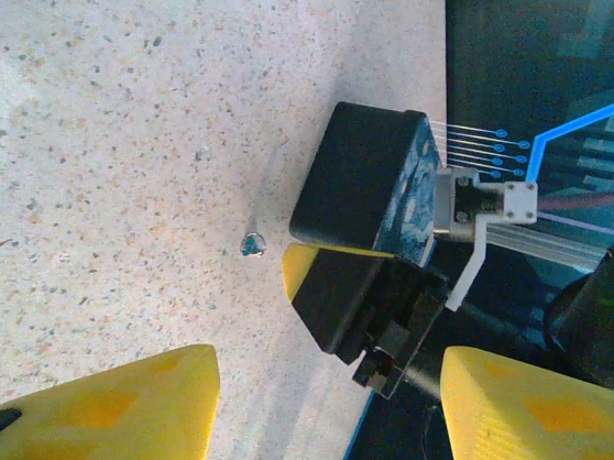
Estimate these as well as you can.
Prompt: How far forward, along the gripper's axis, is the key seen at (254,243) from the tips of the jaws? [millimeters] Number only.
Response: 196

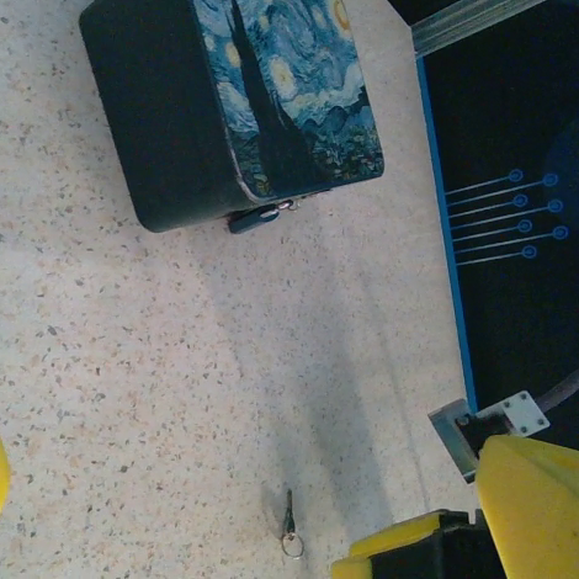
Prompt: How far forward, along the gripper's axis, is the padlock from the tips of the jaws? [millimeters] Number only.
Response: 218

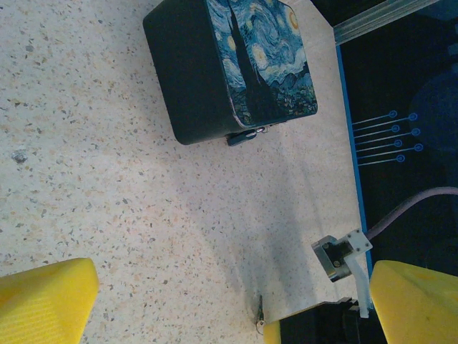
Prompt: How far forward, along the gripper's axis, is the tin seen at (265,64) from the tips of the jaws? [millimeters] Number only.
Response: 205

